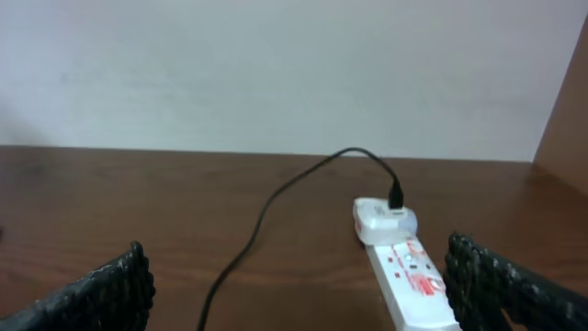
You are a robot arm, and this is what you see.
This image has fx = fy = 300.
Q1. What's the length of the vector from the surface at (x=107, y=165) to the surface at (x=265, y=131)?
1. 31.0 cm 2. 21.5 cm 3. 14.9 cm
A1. 1.

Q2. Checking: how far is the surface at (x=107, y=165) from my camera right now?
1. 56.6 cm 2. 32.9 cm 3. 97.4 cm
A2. 1.

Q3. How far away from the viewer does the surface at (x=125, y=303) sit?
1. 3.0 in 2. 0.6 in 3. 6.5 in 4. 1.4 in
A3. 1.

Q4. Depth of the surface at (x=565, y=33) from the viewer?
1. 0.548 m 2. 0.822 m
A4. 1.

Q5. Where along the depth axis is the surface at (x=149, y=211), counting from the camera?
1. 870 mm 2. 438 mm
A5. 2.

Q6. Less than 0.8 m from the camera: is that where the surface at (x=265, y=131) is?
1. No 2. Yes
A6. 2.

